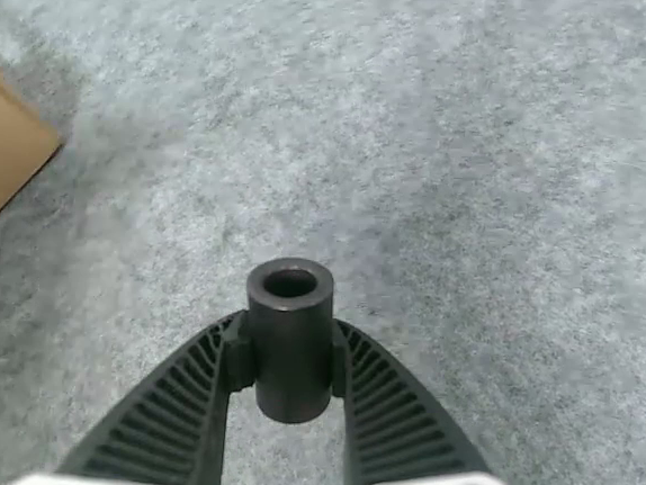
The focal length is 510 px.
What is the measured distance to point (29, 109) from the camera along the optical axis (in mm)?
268

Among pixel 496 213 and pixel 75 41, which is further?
pixel 75 41

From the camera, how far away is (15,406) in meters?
0.243

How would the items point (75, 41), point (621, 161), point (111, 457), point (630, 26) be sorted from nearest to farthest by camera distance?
point (111, 457)
point (621, 161)
point (630, 26)
point (75, 41)

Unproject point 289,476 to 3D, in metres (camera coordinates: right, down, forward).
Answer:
(-0.014, 0.095, 0.210)

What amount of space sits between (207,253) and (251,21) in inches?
5.71

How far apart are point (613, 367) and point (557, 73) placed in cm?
13.8

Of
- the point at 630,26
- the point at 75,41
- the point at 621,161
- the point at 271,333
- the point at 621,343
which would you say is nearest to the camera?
the point at 271,333

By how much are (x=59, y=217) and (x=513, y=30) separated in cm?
25.9

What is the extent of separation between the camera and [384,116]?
0.261 metres

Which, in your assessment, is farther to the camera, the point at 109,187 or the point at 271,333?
the point at 109,187

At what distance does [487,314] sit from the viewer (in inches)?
8.55

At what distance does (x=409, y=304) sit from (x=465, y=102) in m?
0.105

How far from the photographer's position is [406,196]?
0.243 m

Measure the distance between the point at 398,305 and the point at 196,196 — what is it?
119 millimetres

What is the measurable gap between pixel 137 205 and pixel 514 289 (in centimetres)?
19.0

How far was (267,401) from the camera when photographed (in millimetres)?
128

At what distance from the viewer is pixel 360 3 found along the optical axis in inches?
11.40

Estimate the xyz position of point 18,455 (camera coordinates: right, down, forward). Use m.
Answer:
(-0.142, 0.099, 0.234)

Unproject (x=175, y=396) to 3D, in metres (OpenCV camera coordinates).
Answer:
(-0.029, 0.030, 0.100)

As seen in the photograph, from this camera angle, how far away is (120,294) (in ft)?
0.831

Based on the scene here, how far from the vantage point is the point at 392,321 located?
22.4 centimetres

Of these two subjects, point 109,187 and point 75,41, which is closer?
point 109,187
